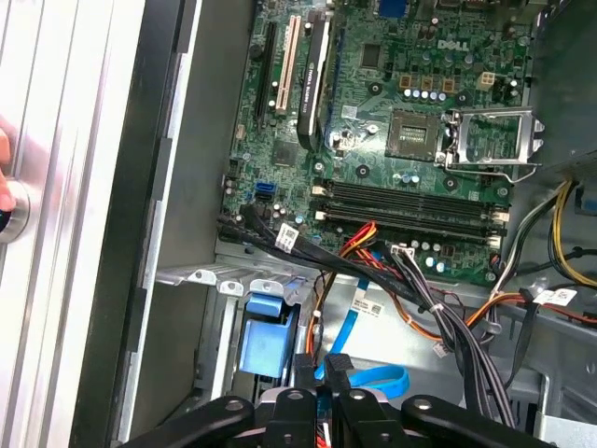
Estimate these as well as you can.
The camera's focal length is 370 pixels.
Say whether point (140, 203) is located less than 3 inches from the camera that shot this. Answer in JSON.
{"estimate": false}

Of point (77, 315) and point (523, 41), which sits deeper in the scene? Answer in JSON.
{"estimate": "point (77, 315)"}

Tell me the distance from the camera to point (526, 36). (Unit: inches) Answer in JSON.
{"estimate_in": 12.4}

Which is further into the scene, point (326, 258) or point (382, 104)? Answer in JSON.
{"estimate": "point (382, 104)"}

i need the depth for point (440, 391)
(Unit: inches) Answer in JSON.
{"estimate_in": 12.8}

Taking depth into account, what's the distance between point (140, 203) and point (523, 41)? (Unit: inches) Answer in JSON.
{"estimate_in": 13.3}

Please determine how far apart point (382, 104) and point (77, 315) are. (Unit: inches) Answer in JSON.
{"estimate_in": 14.1}

